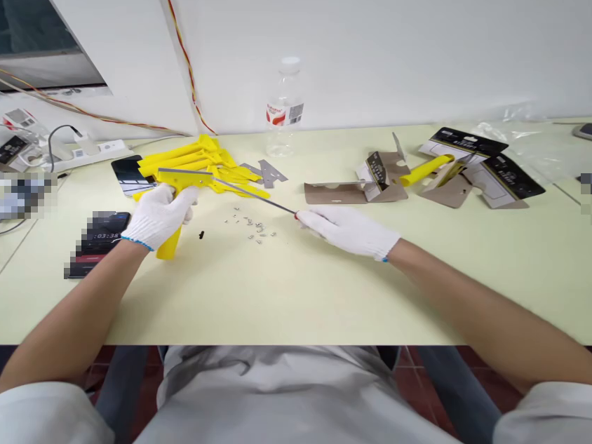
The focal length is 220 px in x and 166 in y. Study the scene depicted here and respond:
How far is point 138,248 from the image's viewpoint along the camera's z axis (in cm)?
24.8

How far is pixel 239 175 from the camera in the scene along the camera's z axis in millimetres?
469

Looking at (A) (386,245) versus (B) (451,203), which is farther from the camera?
(B) (451,203)

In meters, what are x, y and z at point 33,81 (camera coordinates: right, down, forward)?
(-0.642, -0.468, 0.387)

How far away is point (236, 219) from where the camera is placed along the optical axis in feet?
1.33

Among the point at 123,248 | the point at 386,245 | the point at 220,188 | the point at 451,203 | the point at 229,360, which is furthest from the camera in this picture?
the point at 451,203

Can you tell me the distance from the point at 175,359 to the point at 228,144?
0.66m

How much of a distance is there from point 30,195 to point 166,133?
0.37 meters

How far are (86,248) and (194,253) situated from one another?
196 mm

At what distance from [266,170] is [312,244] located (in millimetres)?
245

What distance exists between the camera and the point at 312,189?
48.1 cm

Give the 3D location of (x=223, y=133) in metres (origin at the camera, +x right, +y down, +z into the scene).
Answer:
(-0.187, -0.311, 0.548)

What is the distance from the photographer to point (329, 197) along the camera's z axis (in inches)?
18.58

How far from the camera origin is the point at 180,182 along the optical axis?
0.30 metres

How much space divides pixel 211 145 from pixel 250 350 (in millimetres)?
540

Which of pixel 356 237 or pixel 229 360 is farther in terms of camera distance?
pixel 229 360

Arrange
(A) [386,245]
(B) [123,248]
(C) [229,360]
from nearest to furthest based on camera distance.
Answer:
(B) [123,248]
(A) [386,245]
(C) [229,360]

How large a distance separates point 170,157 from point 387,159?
1.605 ft

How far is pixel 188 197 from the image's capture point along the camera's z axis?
11.52 inches

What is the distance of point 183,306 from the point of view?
301mm

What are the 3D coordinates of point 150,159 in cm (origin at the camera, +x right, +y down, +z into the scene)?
(-31.6, -18.3, 42.3)

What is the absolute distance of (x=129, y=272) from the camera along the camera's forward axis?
9.86 inches
